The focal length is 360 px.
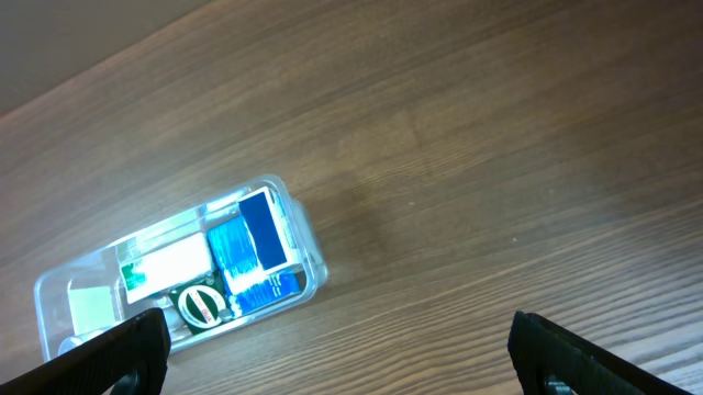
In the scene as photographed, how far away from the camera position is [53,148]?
0.55 meters

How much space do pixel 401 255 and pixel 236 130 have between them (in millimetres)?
277

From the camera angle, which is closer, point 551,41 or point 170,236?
point 551,41

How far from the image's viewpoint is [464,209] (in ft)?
1.35

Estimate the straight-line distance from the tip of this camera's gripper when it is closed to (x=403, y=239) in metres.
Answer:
0.33

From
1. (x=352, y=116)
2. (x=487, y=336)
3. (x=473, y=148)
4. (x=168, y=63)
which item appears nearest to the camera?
(x=487, y=336)

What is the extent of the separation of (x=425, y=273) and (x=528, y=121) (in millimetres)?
214

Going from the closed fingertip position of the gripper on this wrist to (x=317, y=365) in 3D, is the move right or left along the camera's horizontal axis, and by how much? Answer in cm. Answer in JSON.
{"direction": "left", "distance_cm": 3.5}

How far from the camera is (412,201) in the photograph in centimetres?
42.4

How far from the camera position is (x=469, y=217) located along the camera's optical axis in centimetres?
40.8

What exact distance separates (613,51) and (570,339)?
0.46m

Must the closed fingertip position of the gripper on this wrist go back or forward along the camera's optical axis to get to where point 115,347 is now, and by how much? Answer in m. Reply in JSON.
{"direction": "back", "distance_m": 0.023}

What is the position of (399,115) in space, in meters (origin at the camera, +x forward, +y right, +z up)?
(0.445, 0.064, 0.100)

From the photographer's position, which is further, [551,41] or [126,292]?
[126,292]

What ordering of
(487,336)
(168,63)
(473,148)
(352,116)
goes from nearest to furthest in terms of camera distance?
(487,336) → (473,148) → (352,116) → (168,63)

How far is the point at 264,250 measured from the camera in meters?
0.33

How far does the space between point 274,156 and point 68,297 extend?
11.67 inches

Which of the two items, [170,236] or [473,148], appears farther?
[170,236]

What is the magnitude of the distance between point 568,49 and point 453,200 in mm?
224

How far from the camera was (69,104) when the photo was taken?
55.9 centimetres

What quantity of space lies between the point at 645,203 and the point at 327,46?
0.42 metres

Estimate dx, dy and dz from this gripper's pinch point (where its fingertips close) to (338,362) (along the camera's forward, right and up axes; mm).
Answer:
(317, -11, -158)

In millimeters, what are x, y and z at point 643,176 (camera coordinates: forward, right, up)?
(378, 316, 21)

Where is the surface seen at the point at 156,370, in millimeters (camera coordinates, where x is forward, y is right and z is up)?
(88, -48, -44)

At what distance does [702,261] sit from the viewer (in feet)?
1.17

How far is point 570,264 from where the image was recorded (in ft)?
1.24

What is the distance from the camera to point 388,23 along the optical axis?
468mm
